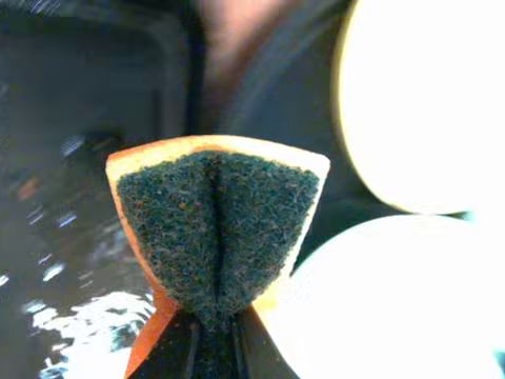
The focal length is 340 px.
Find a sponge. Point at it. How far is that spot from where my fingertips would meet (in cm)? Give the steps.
Where the fingertips would meet: at (210, 311), depth ≈ 9.5 cm
Sponge: at (217, 194), depth ≈ 8.3 cm
Ahead = object depth − fingertip depth = 8.3 − 9.5 = -1.2 cm
Right of the fingertips ≈ 0.2 cm
Down from the fingertips ≈ -3.3 cm
Straight-line distance = √(ahead² + right² + down²) = √((-1.2)² + 0.2² + (-3.3)²) = 3.5 cm
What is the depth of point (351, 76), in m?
0.22
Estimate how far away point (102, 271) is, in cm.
18.7
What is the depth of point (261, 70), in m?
0.20
